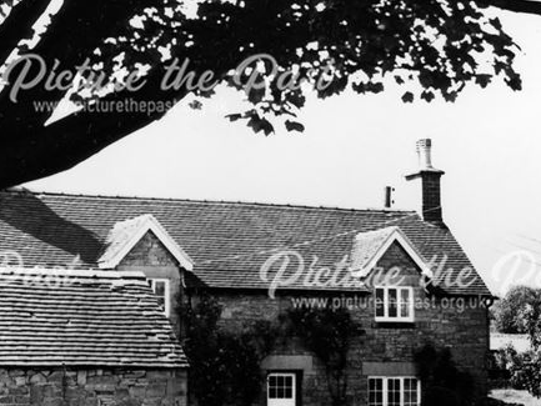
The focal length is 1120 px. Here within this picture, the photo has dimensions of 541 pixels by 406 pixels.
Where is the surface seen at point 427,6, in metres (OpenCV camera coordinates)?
(1.17, -1.47, 8.70)

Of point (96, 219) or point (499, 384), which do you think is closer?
point (96, 219)

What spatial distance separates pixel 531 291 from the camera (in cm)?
6946

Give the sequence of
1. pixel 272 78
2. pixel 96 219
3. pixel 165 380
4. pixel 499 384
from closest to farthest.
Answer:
pixel 272 78 → pixel 165 380 → pixel 96 219 → pixel 499 384

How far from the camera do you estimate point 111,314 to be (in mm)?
25551

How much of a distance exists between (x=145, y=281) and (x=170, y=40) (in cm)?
1786

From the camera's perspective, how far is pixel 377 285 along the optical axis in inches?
1374

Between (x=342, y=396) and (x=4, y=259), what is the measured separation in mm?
10769

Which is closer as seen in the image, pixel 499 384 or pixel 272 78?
pixel 272 78

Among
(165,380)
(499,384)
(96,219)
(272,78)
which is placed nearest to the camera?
(272,78)

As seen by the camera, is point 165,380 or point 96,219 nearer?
point 165,380

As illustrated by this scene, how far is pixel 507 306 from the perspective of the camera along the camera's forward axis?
70986mm

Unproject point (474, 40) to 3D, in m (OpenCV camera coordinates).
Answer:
(1.63, -1.30, 9.35)

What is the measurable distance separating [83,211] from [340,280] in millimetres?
8286

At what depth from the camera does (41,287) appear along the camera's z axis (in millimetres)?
25727

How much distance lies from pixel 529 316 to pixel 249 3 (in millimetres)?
30535

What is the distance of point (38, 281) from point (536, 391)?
1506 centimetres

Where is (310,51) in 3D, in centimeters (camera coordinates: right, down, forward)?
(32, -124, 943)

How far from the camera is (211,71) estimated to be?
7.81 metres

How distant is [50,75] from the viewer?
7.77 m

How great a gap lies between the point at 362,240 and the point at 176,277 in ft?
24.4

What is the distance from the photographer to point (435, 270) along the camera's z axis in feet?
121

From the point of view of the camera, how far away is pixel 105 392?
23.5 meters
